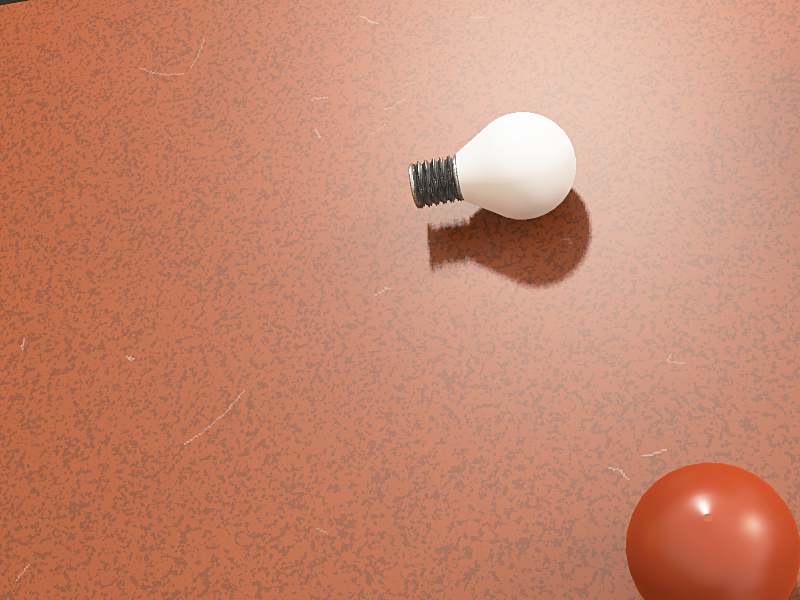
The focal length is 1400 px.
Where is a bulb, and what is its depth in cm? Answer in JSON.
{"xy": [502, 169], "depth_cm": 38.6}
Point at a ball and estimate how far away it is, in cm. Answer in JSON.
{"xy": [712, 537], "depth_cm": 30.8}
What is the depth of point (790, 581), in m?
0.32
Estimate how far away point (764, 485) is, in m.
0.32
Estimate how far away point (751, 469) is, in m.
0.35
